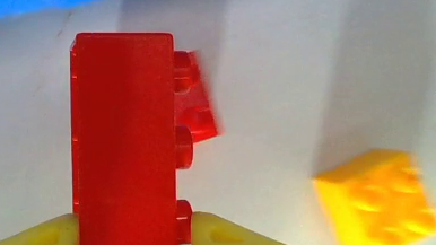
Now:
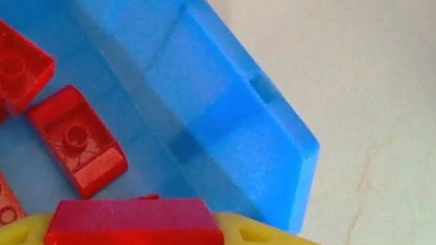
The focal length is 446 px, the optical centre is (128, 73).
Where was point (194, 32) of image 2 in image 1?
out of view
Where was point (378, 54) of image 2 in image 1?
out of view
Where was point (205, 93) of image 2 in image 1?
out of view
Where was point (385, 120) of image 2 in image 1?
out of view
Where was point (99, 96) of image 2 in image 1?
out of view
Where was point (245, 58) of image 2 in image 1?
out of view
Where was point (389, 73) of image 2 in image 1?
out of view
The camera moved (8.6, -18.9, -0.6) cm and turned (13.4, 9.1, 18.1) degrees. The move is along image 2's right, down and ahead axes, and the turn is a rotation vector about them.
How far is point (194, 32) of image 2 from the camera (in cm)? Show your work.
Same point in image 1: out of view, so can't triangulate
Depth by eye ≈ 19.4 cm
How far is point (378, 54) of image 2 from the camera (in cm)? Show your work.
Same point in image 1: out of view, so can't triangulate
Depth by eye ≈ 34.0 cm
